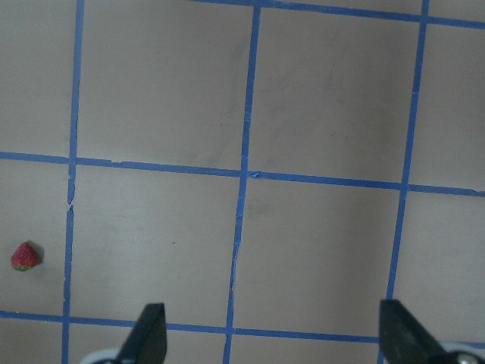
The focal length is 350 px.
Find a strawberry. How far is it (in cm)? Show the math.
Position in the image: (24, 259)
Edges: (16, 251), (31, 266)
Size in pixels = sqrt((31 - 16)^2 + (266 - 251)^2) = 21 px
Actual size ≈ 3.1 cm
Depth = focal length * actual size / size in pixels = 350 * 3.1 / 21 = 51.7 cm
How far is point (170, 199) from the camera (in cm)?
51.0
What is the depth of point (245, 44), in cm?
48.9
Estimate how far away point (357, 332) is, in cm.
54.0
